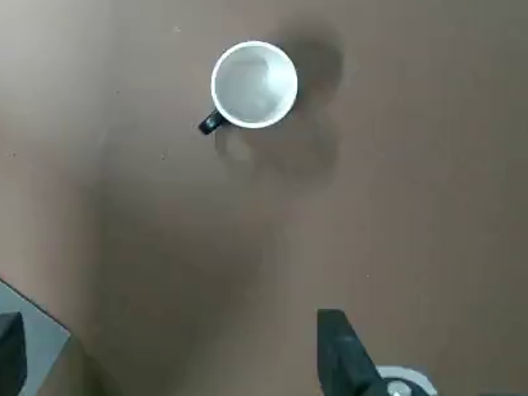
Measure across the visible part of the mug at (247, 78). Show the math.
Real size ~ 10.0 cm
Edge pixels: (247, 41), (247, 127)
Size in the image = 127 - 41 = 86 px
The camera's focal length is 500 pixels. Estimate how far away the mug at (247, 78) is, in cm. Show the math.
Distance from the camera = focal length * real size / size in the image = 500 * 10.0 / 86 = 58.1 cm
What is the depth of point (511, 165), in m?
0.628
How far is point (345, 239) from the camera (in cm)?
63.2
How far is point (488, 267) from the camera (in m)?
0.632
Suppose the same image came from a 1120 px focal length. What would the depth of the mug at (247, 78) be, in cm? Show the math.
Distance from the camera = focal length * real size / size in the image = 1120 * 10.0 / 86 = 130.2 cm
